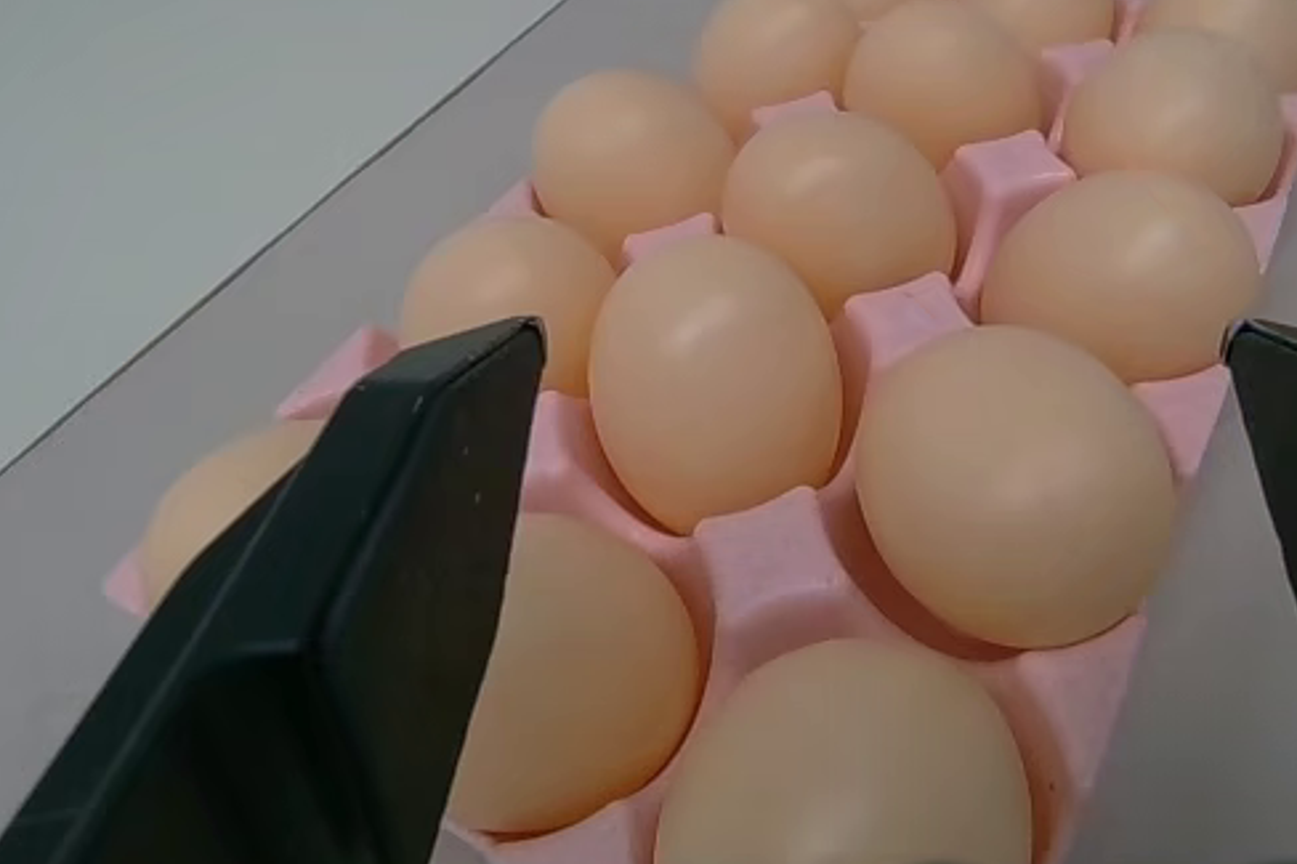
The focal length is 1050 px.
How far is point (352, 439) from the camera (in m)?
0.07
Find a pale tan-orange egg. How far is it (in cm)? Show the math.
Location: (713, 373)
Endpoints: (661, 246), (759, 501)
Size in pixels = √((759 − 661)² + (501 − 246)²) = 273 px
Real size ≈ 4.0 cm
Distance = focal length × real size ÷ size in pixels = 1050 × 4.0 ÷ 273 = 15.4 cm
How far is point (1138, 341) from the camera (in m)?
0.15
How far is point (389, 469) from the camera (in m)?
0.07
